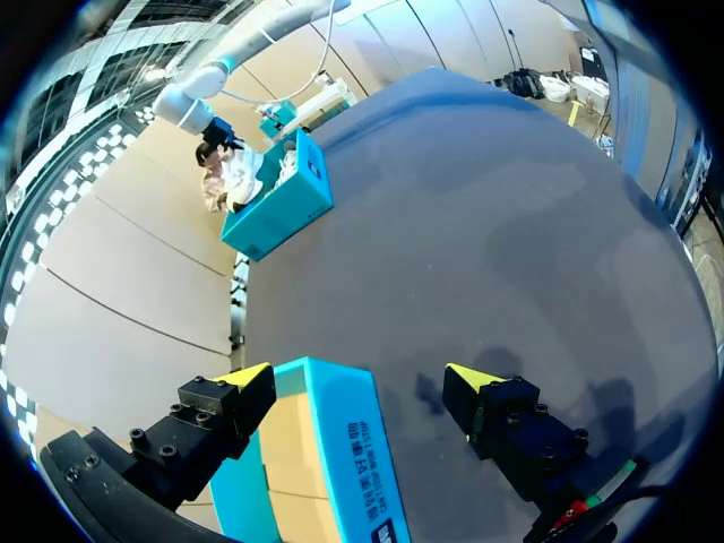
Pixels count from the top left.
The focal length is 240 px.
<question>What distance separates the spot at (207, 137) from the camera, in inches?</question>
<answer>approx. 20.2 inches</answer>
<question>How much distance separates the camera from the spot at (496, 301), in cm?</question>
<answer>approx. 29.8 centimetres</answer>
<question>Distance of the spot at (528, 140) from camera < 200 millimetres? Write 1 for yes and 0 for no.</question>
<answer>0</answer>
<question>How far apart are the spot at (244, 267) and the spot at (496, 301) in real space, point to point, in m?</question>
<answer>approx. 2.437 metres</answer>
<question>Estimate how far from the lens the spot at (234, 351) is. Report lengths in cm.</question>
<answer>approx. 177.0 centimetres</answer>
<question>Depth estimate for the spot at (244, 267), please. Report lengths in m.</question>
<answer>approx. 2.296 metres</answer>
